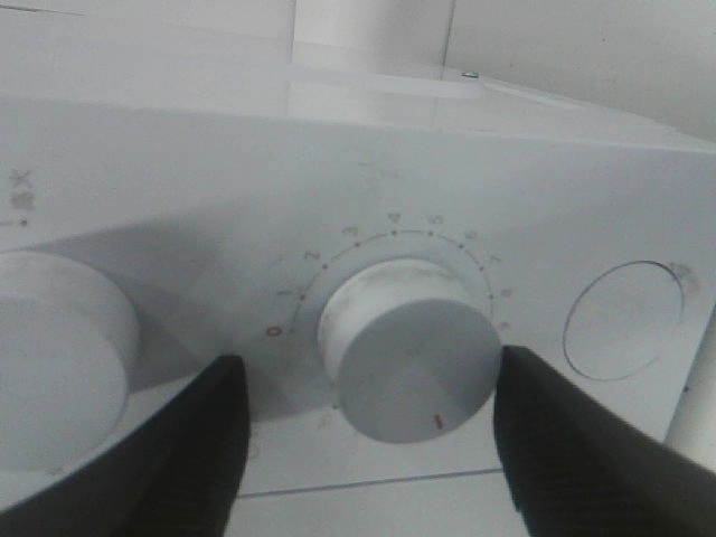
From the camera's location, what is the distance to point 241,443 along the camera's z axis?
0.11m

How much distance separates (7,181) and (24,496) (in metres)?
0.07

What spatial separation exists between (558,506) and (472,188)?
0.07 meters

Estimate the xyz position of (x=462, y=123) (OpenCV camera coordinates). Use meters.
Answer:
(0.023, -0.028, 0.126)

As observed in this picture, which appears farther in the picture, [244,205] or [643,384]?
[643,384]

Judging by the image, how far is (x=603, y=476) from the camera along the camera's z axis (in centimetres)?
7.7

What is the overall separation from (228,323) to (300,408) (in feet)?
0.09

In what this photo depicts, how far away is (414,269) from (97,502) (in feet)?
0.24

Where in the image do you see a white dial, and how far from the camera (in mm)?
(408,363), 114 mm

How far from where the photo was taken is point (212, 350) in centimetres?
12.0

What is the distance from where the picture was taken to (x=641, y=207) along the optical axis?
13.3 centimetres

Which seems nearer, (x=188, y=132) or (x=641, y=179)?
(x=188, y=132)

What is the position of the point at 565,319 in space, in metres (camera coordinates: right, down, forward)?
(0.051, 0.018, 0.139)

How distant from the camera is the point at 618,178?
0.420 feet

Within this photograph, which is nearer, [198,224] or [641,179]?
[198,224]

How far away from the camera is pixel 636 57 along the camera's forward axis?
0.690 ft

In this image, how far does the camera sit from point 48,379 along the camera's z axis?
9.8cm

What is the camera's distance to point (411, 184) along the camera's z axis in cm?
11.6

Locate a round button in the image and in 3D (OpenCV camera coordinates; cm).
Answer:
(623, 319), at (6.8, 1.8, 14.4)
